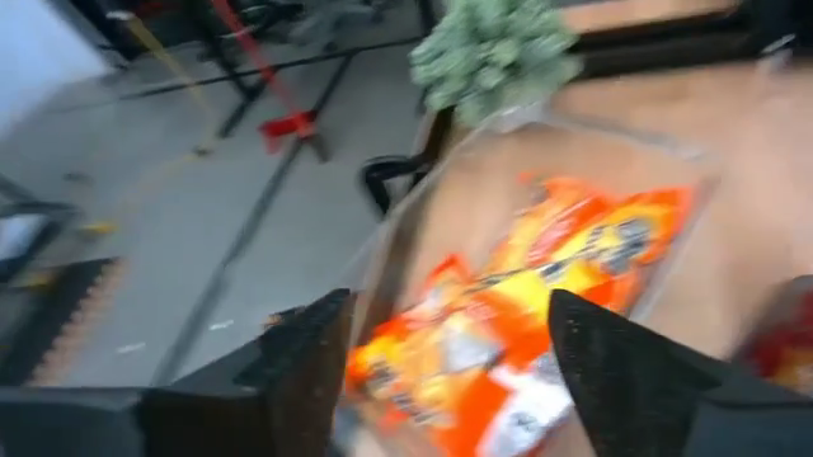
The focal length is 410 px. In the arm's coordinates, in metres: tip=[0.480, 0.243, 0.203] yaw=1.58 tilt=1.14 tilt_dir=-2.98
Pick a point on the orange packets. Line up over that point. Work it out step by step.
Orange packets: at (534, 305)
Spot straight below the gripper: (501, 420)
Gap right in the image ≈ 0.023 m
Gap up in the image ≈ 0.046 m
Image right, in the arm's axes = (cos(yaw), sin(yaw)) = (cos(1.58), sin(1.58)) = (-0.009, 1.000)
Image up, in the arm's axes = (-sin(yaw), cos(yaw)) = (-1.000, -0.009)
Move = gap right * image right + gap up * image up = 0.023 * (-0.009, 1.000) + 0.046 * (-1.000, -0.009) = (-0.046, 0.023) m
New position = tip + move = (0.480, 0.243) + (-0.046, 0.023) = (0.434, 0.266) m
Distance to move = sqrt((-0.046)^2 + 0.023^2) = 0.051 m
Lined up before the move (within 0.02 m)? 0.051 >= 0.02, so no
